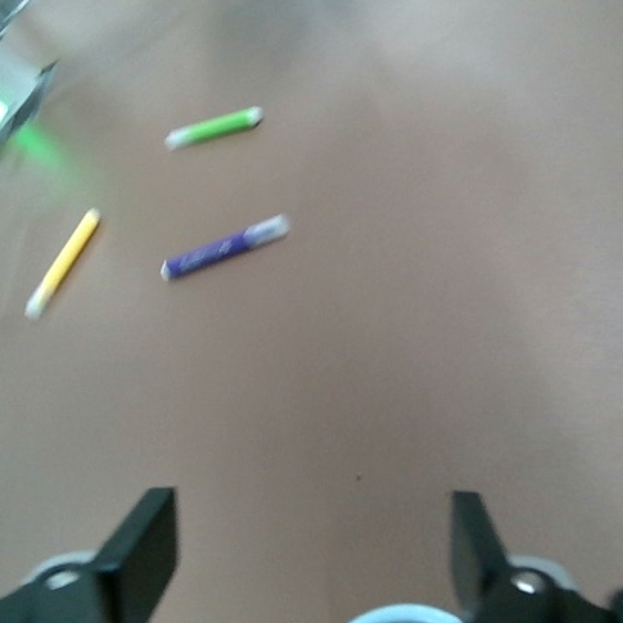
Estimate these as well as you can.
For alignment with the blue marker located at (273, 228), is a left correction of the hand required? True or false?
True.

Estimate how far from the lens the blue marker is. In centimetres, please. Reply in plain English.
Approximately 50.6 centimetres.

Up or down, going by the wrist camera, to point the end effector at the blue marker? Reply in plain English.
Move the hand up.

